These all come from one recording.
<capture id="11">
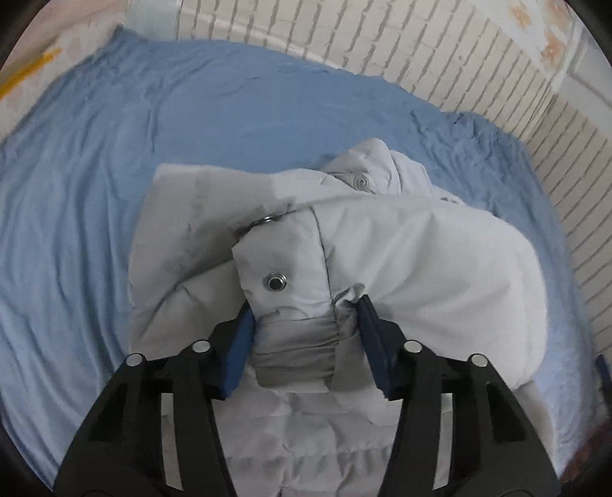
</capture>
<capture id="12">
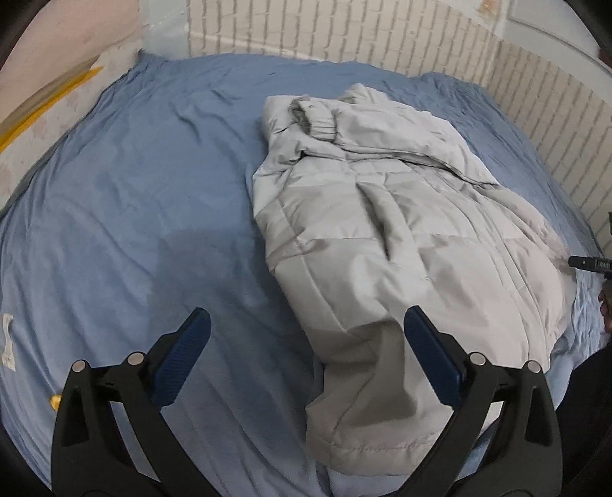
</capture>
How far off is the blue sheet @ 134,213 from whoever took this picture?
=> 304 millimeters
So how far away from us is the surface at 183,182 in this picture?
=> 347 millimeters
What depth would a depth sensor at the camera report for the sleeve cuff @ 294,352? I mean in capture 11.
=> 100 millimeters
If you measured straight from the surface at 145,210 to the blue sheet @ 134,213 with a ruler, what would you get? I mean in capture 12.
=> 22 millimeters
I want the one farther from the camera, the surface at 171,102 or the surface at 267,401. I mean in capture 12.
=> the surface at 171,102
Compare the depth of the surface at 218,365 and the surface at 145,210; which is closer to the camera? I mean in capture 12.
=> the surface at 218,365
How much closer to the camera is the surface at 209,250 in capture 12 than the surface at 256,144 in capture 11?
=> 88 millimeters
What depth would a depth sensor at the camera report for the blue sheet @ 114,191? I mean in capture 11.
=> 242 millimeters
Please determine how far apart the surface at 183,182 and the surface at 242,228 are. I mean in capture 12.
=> 153 millimeters
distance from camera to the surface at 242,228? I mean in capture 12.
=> 305 millimeters
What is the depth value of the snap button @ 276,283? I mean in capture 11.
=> 99 millimeters
